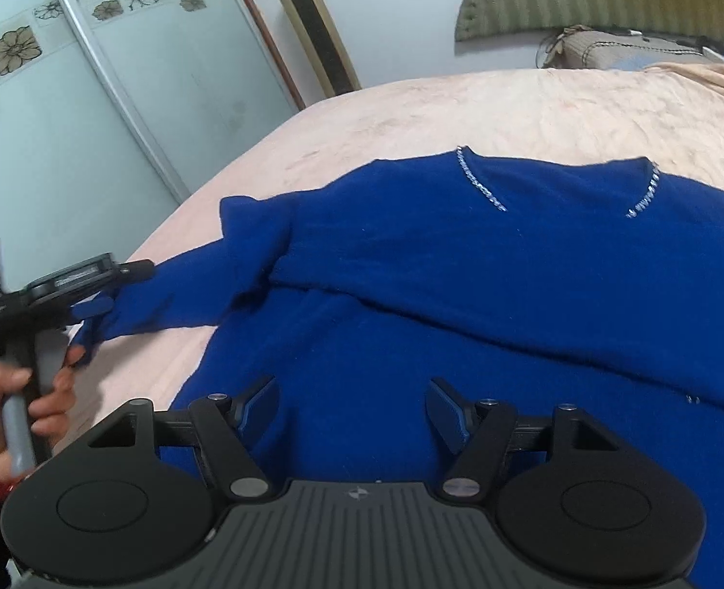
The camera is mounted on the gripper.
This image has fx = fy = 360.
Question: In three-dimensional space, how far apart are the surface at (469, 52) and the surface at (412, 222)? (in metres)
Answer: 1.254 m.

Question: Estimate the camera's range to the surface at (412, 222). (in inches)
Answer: 11.6 in.

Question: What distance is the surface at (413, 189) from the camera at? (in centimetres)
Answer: 33.0 cm.

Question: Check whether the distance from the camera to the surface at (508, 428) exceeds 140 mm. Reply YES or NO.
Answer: NO.

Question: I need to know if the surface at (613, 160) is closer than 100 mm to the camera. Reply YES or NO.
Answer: NO.

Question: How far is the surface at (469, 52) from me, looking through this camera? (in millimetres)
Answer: 1116 mm.

